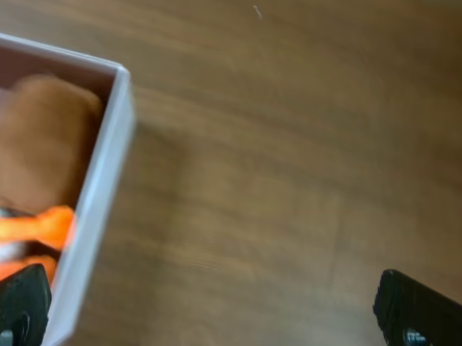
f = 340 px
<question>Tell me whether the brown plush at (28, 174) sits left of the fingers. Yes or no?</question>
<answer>yes</answer>
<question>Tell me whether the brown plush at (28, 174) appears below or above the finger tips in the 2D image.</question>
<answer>above</answer>
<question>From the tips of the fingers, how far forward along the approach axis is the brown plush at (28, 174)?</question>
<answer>approx. 12.3 cm</answer>
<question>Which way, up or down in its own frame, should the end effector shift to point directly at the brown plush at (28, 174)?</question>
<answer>down</answer>
